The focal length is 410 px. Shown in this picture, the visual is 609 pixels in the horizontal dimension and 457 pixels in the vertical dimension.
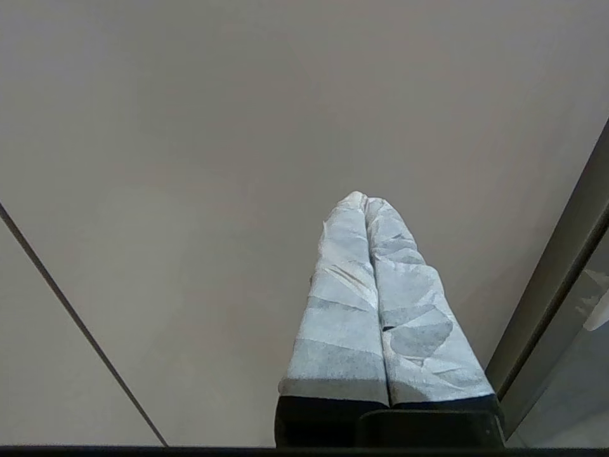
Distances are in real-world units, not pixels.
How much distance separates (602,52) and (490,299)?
13.68 inches

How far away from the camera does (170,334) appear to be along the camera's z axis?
1.241 ft

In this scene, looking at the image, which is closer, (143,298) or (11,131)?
(11,131)

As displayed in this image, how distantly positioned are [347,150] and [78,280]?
217 millimetres

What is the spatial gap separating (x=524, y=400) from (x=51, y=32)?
817 millimetres

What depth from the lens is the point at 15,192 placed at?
0.819ft

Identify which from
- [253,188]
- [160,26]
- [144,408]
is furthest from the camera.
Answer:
[144,408]

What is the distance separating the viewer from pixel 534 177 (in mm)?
402

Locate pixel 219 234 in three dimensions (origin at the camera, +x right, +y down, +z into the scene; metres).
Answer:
(-0.065, 0.005, 0.323)

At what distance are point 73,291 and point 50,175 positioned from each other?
0.099 metres

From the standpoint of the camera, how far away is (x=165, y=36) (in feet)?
0.732

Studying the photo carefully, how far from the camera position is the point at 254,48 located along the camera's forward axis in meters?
0.240

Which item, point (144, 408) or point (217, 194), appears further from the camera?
point (144, 408)

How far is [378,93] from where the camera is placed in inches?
11.13

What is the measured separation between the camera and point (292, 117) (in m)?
0.276

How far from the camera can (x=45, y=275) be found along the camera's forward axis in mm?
293

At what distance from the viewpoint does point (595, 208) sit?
45.0 cm

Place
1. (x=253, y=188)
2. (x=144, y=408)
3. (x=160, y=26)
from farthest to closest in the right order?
(x=144, y=408), (x=253, y=188), (x=160, y=26)

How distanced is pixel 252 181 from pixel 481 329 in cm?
49.4

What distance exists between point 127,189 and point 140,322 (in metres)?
0.134

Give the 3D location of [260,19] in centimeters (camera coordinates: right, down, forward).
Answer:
(-2.4, -11.6, 23.1)

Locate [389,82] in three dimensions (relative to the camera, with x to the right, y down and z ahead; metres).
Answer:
(0.058, -0.100, 0.280)
